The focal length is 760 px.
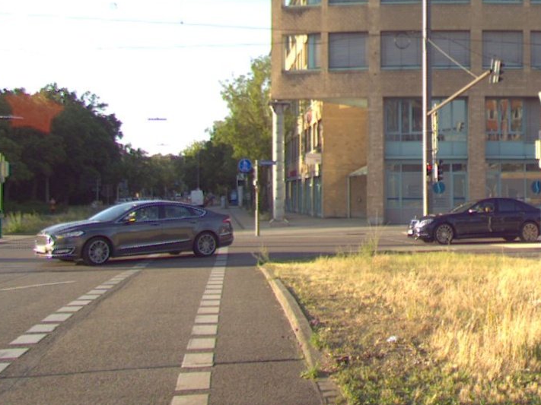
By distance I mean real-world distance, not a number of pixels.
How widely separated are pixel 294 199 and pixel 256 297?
207ft

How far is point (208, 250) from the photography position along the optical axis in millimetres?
20224

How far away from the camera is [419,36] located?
40090mm

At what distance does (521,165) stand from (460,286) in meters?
31.2

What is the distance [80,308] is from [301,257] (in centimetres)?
1030

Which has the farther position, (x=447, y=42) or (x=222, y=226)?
(x=447, y=42)

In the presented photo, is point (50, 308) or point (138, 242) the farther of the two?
point (138, 242)

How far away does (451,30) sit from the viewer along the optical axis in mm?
39577

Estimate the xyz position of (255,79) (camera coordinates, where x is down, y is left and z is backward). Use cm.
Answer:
(-948, 103, -6116)

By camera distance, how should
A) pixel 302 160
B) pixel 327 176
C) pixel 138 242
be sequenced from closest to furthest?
1. pixel 138 242
2. pixel 327 176
3. pixel 302 160

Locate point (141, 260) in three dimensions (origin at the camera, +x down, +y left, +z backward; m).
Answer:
(1.45, 3.26, -21.01)

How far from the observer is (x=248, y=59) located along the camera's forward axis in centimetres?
5208

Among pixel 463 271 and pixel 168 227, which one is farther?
pixel 168 227

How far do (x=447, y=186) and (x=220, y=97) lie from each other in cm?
1941

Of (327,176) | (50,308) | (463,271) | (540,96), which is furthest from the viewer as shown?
(327,176)

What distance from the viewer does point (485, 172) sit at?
129ft

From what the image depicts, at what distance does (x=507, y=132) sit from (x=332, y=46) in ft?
34.9

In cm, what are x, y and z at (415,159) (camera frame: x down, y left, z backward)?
(-230, -790, -4056)

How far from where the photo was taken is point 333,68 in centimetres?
4145

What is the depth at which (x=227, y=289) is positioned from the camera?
12358 mm

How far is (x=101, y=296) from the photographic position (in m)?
11.9

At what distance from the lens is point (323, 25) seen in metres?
41.4

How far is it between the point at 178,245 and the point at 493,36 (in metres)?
25.9
